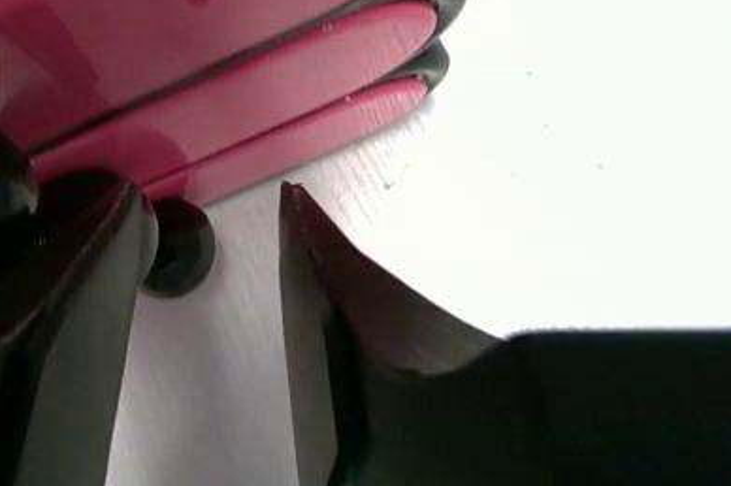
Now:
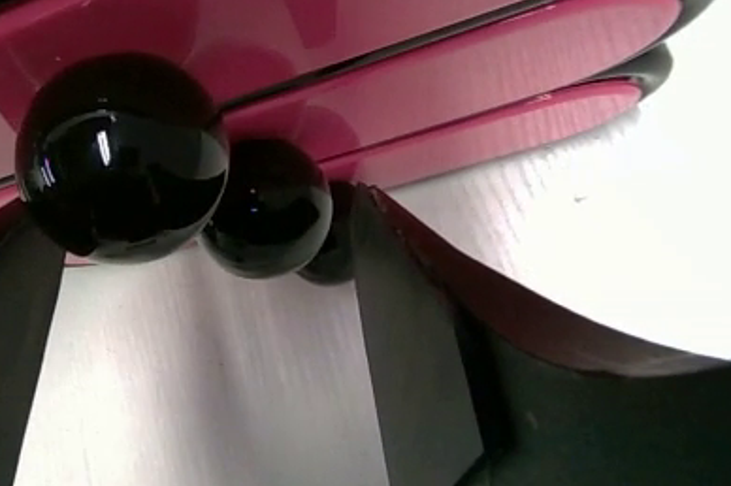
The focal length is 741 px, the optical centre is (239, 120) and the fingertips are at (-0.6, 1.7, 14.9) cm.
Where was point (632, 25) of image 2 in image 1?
[401, 34]
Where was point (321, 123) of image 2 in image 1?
[145, 146]
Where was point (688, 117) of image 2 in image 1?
[474, 104]
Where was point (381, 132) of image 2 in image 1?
[207, 146]
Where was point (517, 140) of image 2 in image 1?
[332, 138]
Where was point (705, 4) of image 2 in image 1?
[458, 10]
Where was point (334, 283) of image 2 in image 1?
[176, 296]
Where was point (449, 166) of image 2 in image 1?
[278, 168]
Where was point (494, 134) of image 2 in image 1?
[312, 135]
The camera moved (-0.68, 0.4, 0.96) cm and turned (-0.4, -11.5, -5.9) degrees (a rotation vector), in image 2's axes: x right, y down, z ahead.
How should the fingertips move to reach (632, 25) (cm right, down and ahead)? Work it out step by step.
In image 1: (401, 34)
Lens distortion: small
With the camera's turn undone = (401, 34) rotated by (0.4, 11.5, 5.9) degrees = (575, 49)
Shift in x = 575 − 632 = -57 px
Pixels from centre = 575 − 239 = 336 px
Depth = (focal length × move right − pixels from centre × move ahead) ÷ shift = (741 × (-0.68) − 336 × 0.96) ÷ (-57) = (-503.88 − 322.56) ÷ (-57) = -826.44 ÷ (-57) = 14.5 cm
Right of the camera = (x − centre x) × depth ÷ focal length = (632 − 239) × 14.5 ÷ 741 = 7.7 cm
Down from the camera = (y − centre y) × depth ÷ focal length = (25 − 120) × 14.5 ÷ 741 = -1.9 cm
From the fingertips = (right, down, depth) − fingertips = (7.7, -1.9, 14.5) − (-0.6, 1.7, 14.9) = (8.3, -3.6, -0.4) cm
Between the fingers? no
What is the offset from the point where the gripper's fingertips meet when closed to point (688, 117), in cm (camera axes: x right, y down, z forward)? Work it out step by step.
In image 1: (474, 104)
Lens distortion: small, but the shift is too small to rely on once the turn is undone
Depth ≈ 21.8 cm
Right of the camera ≈ 13.4 cm
Down from the camera ≈ -0.1 cm
From the fingertips = (right, down, depth) − fingertips = (13.4, -0.1, 21.8) − (-0.6, 1.7, 14.9) = (14.0, -1.8, 6.9) cm
Between the fingers? no
